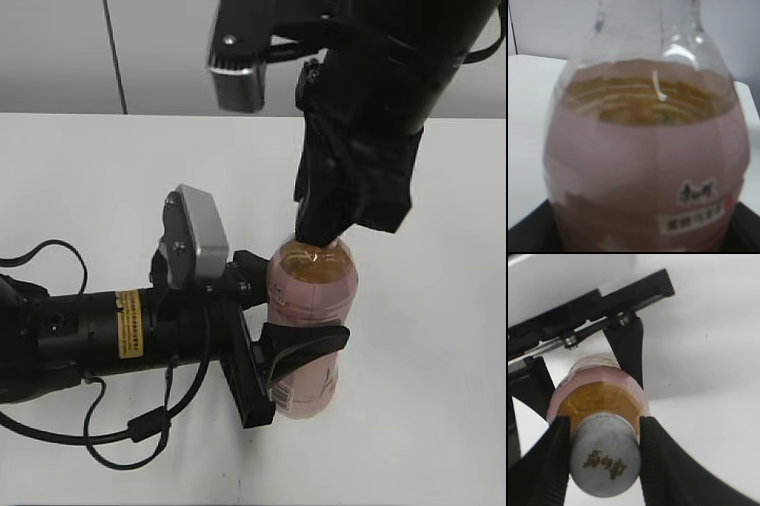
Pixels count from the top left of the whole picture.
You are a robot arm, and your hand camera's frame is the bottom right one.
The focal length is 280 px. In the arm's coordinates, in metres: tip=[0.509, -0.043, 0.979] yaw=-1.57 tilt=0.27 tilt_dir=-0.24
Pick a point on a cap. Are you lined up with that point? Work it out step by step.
Cap: at (605, 453)
Spot straight below the gripper: (606, 438)
Gap right in the image ≈ -0.002 m
Gap up in the image ≈ 0.002 m
Image right, in the arm's axes = (cos(yaw), sin(yaw)) = (cos(-1.57), sin(-1.57)) = (0.001, -1.000)
Image up, in the arm's axes = (-sin(yaw), cos(yaw)) = (1.000, 0.001)
Move = gap right × image right + gap up × image up = -0.002 × (0.001, -1.000) + 0.002 × (1.000, 0.001) = (0.002, 0.002) m
New position = tip + move = (0.509, -0.043) + (0.002, 0.002) = (0.511, -0.041) m
Distance to move = √(0.002² + 0.002²) = 0.003 m
Lined up (within 0.02 m)? 0.003 < 0.02, so yes
